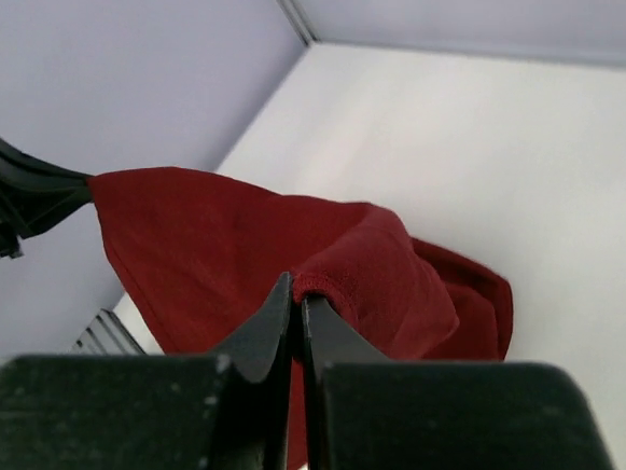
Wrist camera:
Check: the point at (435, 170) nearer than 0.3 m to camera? No
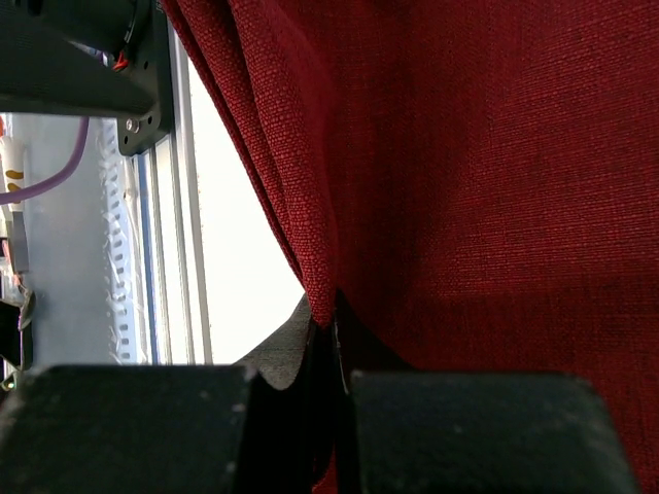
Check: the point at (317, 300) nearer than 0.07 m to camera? No
